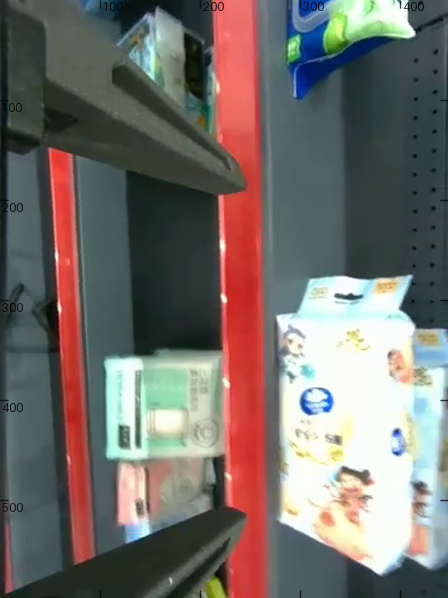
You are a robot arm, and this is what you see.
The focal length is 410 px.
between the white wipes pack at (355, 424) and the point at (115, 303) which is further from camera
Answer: point at (115, 303)
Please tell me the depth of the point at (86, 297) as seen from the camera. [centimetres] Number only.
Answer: 65.2
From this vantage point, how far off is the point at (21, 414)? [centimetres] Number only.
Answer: 92.6
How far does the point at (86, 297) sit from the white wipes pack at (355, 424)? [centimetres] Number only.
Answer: 47.2
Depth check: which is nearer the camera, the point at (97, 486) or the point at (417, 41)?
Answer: point at (417, 41)
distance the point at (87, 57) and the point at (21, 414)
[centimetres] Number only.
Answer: 101.1
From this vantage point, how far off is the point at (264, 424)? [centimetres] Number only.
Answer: 37.2
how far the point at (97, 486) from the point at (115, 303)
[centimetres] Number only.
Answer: 31.6
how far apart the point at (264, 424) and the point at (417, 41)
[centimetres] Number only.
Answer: 53.7
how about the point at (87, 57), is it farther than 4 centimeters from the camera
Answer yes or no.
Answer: Yes.
